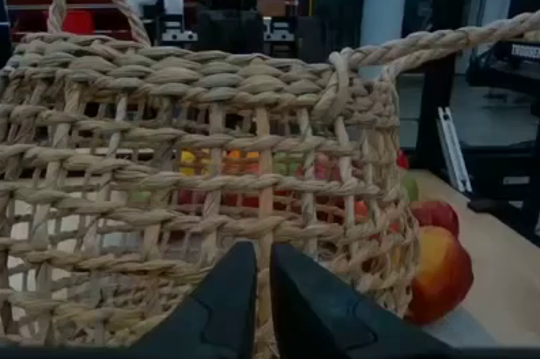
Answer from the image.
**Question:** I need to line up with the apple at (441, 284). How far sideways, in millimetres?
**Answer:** 159mm to the right.

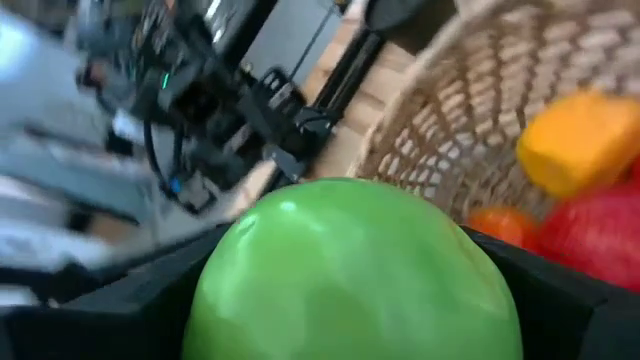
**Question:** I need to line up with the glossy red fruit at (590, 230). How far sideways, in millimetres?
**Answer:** 157mm to the right.

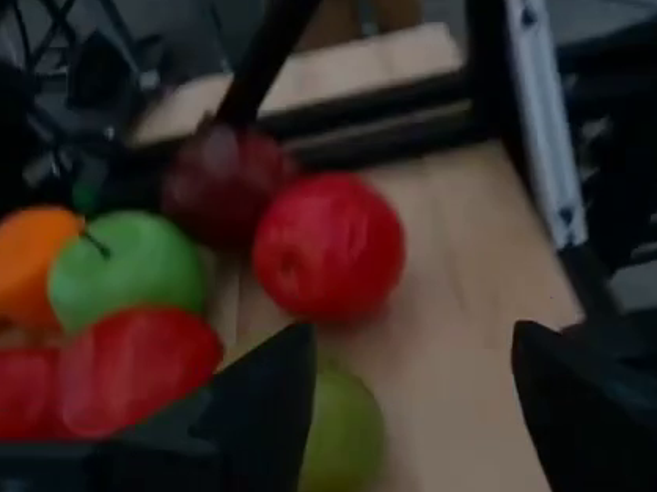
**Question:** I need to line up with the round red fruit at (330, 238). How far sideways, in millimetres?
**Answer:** 34mm to the left.

